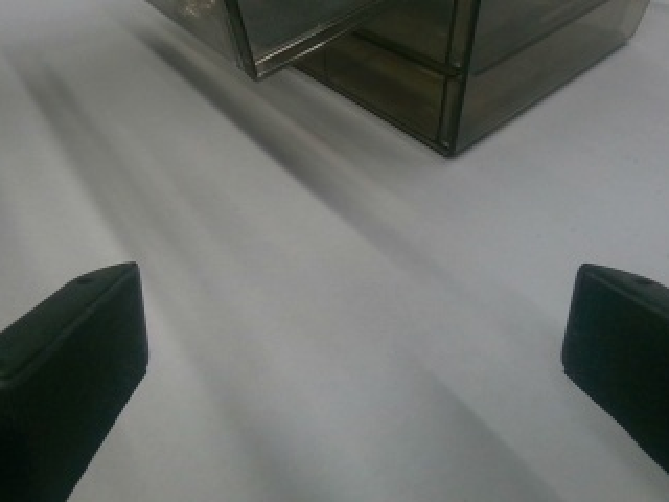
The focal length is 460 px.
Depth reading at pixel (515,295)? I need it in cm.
approx. 14.5 centimeters

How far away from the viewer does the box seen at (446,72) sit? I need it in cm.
approx. 16.4 centimeters

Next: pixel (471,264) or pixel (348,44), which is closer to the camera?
pixel (471,264)

